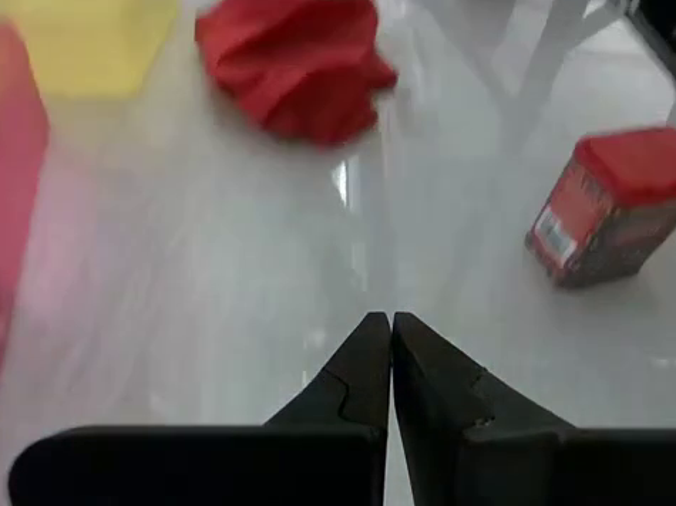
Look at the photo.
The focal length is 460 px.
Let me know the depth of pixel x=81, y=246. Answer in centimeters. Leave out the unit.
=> 28
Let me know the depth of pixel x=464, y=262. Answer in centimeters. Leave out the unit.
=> 29
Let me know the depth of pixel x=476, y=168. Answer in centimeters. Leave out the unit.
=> 34
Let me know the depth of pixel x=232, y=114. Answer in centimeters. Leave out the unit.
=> 36
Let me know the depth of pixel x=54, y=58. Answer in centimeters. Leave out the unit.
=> 34
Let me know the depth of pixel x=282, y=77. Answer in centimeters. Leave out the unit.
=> 33
